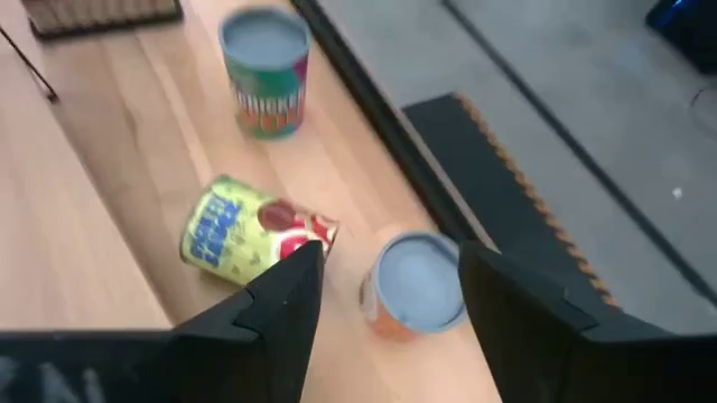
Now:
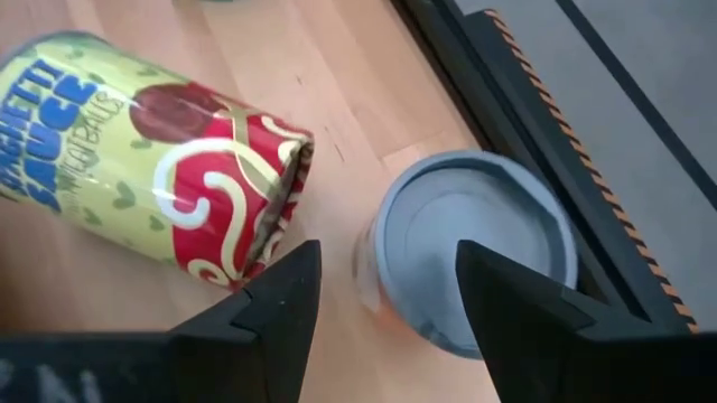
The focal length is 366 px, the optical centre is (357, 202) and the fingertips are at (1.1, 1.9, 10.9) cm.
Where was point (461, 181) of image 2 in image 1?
[419, 247]
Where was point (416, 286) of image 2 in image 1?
[397, 299]
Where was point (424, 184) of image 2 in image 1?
[400, 250]
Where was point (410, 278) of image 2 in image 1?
[395, 296]
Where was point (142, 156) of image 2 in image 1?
[265, 239]
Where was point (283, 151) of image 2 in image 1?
[330, 233]
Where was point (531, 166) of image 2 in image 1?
[459, 238]
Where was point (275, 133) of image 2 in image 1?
[322, 224]
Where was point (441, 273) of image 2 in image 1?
[410, 294]
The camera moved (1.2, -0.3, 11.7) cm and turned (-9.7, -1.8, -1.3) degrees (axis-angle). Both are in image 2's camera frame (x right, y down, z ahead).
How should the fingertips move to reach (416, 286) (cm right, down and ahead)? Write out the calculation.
Same point in image 1: (397, 299)
Lens distortion: small
Corrected for the turn = (397, 299) rotated by (9.7, 1.8, 1.3) degrees = (406, 236)
Disparity in y = 236 − 286 = -50 px
Pixels from centre = 236 − 202 = 34 px
Depth = (focal length × move down − pixels from centre × move ahead) / disparity = (366 × (-0.3) − 34 × 11.7) / (-50) = (-109.8 − 397.8) / (-50) = -507.6 / (-50) = 10.2 cm
Right of the camera = (x − centre x) × depth / focal length = (416 − 357) × 10.2 / 366 = 1.6 cm
Down from the camera = (y − centre y) × depth / focal length = (286 − 202) × 10.2 / 366 = 2.3 cm
Offset = (right, down, depth) − fingertips = (1.6, 2.3, 10.2) − (1.1, 1.9, 10.9) = (0.5, 0.4, -0.7) cm
If I closed now, would that point be between the fingertips? yes
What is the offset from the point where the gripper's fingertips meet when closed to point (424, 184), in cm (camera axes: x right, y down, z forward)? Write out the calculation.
Same point in image 1: (400, 250)
Lens distortion: small, but there's too little parallax to triangulate reliably
Estimated depth ≈ 11.5 cm
Right of the camera = (x − centre x) × depth / focal length = (424 − 357) × 11.5 / 366 = 2.1 cm
Down from the camera = (y − centre y) × depth / focal length = (184 − 202) × 11.5 / 366 = -0.6 cm
Offset = (right, down, depth) − fingertips = (2.1, -0.6, 11.5) − (1.1, 1.9, 10.9) = (1.0, -2.5, 0.6) cm
If I closed now, would that point be between the fingertips? no
